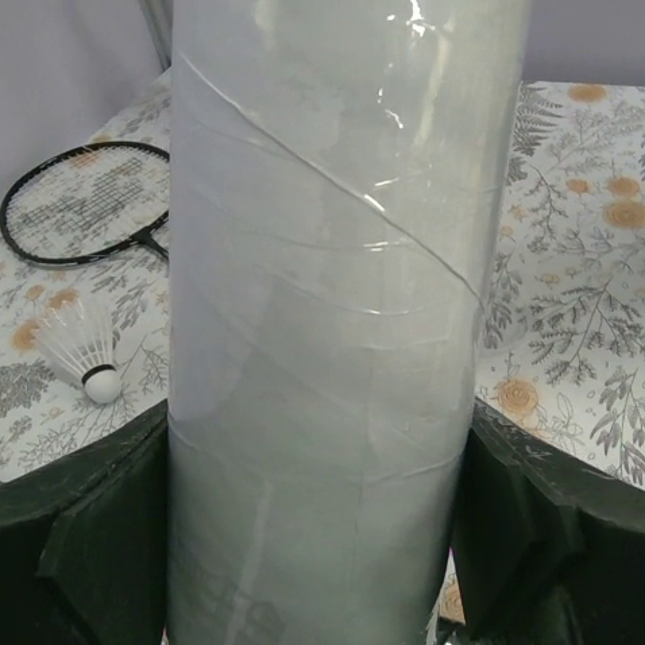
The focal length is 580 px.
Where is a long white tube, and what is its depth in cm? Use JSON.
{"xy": [347, 95], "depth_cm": 7.8}
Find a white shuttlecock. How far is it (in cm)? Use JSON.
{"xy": [77, 327], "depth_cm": 50.5}
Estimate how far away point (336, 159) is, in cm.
8.0
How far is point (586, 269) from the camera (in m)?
0.465
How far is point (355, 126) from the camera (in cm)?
7.9
